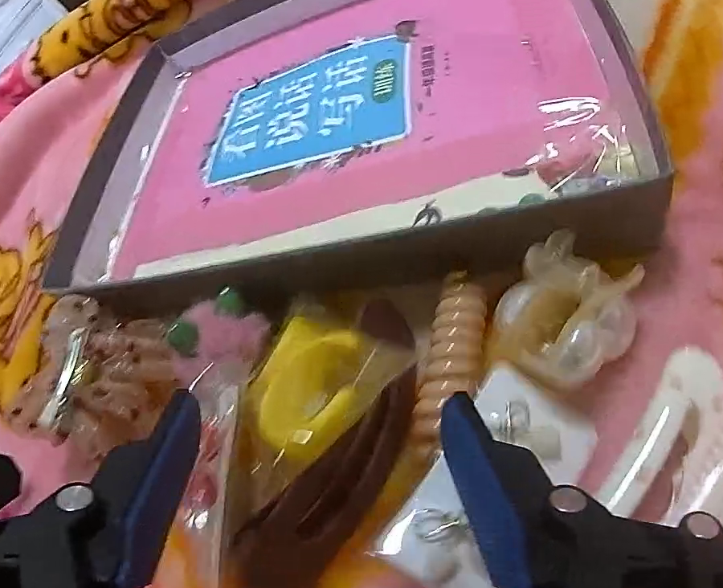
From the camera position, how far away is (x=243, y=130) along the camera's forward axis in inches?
10.73

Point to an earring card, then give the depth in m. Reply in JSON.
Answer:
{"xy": [435, 544], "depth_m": 0.108}

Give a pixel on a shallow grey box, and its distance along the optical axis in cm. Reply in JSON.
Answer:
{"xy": [606, 224], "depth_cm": 14.0}

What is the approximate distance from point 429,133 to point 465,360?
112 millimetres

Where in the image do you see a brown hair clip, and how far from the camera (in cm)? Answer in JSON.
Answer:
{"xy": [332, 505], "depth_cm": 14.7}

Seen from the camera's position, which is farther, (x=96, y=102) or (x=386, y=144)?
(x=96, y=102)

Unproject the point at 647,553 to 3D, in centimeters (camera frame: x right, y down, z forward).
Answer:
(5.1, 4.5, 6.7)

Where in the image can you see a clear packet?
(318, 384)

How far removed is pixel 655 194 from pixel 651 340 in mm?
46

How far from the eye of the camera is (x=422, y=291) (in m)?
0.18

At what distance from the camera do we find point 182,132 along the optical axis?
0.31 metres

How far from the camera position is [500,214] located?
0.458ft

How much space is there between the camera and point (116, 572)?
0.06m

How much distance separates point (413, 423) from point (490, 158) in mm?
110

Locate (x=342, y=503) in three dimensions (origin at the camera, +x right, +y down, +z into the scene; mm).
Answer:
(-5, 67, 147)

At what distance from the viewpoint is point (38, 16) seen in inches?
44.20

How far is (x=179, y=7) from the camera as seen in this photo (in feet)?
1.40

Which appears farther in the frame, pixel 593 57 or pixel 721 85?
pixel 593 57

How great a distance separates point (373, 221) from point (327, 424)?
109 mm

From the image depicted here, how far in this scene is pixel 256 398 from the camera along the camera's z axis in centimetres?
13.7
